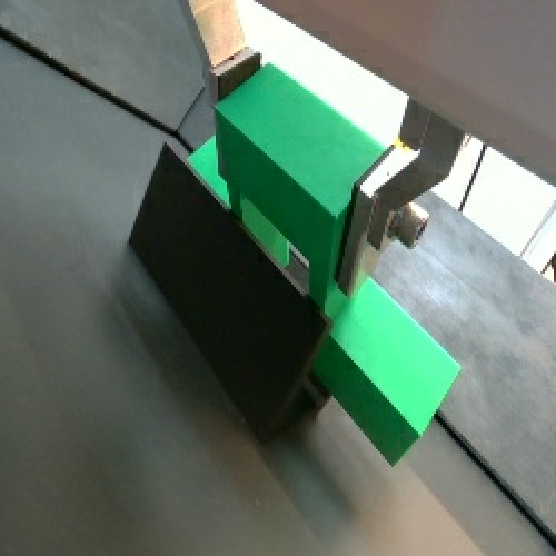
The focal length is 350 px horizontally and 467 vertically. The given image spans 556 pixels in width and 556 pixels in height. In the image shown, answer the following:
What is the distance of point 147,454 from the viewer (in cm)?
10.7

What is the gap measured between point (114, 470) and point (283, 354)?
0.228 feet

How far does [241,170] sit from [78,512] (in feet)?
0.447

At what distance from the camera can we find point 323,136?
0.548 feet

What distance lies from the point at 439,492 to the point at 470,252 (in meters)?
0.256

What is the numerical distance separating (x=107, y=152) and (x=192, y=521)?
26.0 centimetres

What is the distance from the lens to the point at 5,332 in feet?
0.348

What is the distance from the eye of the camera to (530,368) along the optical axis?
34.1 cm

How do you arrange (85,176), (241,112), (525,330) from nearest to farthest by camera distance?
(241,112) < (85,176) < (525,330)

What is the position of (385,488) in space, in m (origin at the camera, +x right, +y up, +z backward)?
(0.057, -0.083, -0.182)

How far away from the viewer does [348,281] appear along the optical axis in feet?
0.551

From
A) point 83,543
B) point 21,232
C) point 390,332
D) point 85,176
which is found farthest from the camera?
point 85,176

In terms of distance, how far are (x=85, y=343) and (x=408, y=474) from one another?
18.5cm

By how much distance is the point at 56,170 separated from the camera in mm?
207

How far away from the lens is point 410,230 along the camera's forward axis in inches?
5.48

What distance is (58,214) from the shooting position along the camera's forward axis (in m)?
0.174

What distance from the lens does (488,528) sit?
226 mm

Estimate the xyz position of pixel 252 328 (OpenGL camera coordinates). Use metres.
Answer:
(-0.011, -0.016, -0.151)

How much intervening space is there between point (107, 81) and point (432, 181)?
42.5 cm

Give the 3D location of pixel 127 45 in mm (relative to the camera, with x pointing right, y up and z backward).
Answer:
(-195, 226, -445)

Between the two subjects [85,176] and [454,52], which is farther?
[85,176]

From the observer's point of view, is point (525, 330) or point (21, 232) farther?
point (525, 330)

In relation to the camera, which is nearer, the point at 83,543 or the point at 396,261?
the point at 83,543
